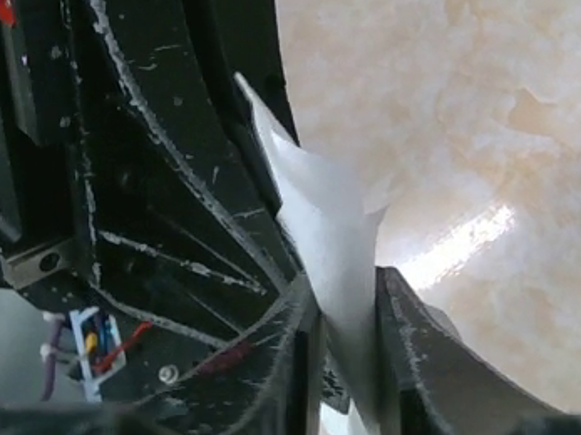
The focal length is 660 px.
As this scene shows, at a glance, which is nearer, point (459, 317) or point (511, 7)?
point (459, 317)

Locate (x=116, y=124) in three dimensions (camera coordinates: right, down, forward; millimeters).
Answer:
(-42, -23, 163)

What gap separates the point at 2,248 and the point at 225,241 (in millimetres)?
62

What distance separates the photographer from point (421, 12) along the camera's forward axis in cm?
49.3

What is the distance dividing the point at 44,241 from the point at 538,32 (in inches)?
14.51

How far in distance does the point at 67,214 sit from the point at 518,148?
31.0 centimetres

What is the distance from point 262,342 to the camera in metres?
0.100

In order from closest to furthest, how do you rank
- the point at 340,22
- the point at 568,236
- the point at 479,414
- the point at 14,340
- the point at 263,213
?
the point at 479,414
the point at 263,213
the point at 568,236
the point at 340,22
the point at 14,340

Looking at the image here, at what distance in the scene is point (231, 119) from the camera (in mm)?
164

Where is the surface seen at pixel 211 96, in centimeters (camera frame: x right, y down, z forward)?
(-1.9, -3.0, 16.5)

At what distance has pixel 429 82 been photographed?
18.39 inches

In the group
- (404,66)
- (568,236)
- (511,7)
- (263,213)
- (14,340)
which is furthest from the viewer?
(14,340)

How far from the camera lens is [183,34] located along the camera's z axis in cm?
15.1

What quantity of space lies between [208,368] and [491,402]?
0.038 metres

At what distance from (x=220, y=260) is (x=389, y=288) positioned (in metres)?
0.057

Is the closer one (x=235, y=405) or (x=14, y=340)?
(x=235, y=405)

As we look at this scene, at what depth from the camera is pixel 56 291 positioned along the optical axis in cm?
21.0

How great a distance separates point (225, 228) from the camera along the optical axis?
16.2 centimetres

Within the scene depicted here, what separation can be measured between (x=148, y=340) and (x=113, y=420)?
0.489 metres

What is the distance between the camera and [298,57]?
54.3 centimetres

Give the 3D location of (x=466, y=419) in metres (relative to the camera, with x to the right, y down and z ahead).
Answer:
(0.019, 0.022, 0.069)

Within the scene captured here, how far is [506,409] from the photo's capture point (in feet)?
0.238

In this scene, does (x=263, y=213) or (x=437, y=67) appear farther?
(x=437, y=67)
